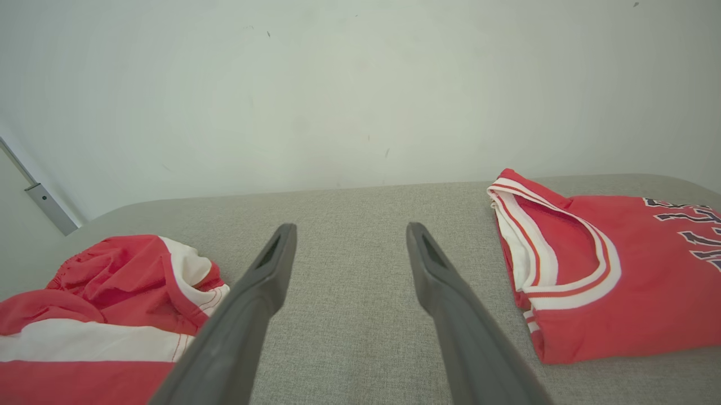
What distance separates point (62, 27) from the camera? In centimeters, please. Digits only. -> 54.6
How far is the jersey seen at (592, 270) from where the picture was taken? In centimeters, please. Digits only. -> 19.3
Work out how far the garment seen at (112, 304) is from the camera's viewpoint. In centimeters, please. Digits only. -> 24.5
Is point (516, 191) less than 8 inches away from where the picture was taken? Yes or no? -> no
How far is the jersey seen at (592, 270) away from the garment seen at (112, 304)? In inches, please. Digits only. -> 15.7
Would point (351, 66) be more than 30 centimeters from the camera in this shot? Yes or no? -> yes
